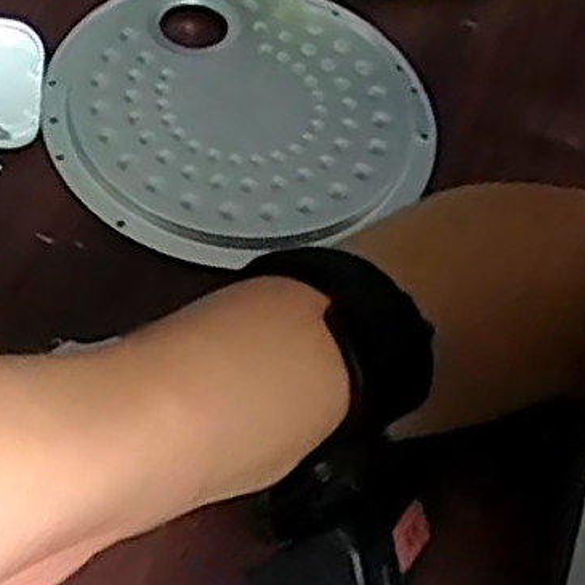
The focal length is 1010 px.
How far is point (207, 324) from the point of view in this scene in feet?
0.79

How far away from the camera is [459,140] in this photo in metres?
0.50

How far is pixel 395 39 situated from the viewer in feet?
1.74

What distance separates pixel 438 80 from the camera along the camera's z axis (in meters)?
0.52

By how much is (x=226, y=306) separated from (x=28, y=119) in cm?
24.1

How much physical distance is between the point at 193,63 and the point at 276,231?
104 millimetres

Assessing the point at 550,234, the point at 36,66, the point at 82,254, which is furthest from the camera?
the point at 36,66

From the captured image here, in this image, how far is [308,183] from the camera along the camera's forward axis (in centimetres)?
45.7

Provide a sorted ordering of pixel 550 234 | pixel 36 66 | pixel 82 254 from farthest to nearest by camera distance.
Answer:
pixel 36 66, pixel 82 254, pixel 550 234

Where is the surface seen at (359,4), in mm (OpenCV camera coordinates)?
(35, -152, 535)

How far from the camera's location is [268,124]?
0.47 metres

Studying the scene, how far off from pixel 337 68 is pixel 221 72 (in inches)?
2.34

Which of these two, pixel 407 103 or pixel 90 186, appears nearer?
pixel 90 186

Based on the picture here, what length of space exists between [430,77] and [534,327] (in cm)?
21.2

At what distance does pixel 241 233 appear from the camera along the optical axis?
43.7 centimetres

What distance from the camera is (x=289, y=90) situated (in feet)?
1.61

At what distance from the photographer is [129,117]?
1.508 feet

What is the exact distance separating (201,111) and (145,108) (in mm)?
27

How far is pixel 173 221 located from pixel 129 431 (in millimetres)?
238

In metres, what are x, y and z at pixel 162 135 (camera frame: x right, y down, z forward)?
(-0.059, -0.072, 0.460)

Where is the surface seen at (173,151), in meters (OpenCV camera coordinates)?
(-0.054, -0.064, 0.455)

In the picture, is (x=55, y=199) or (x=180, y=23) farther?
(x=180, y=23)

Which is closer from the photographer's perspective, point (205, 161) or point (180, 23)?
point (205, 161)
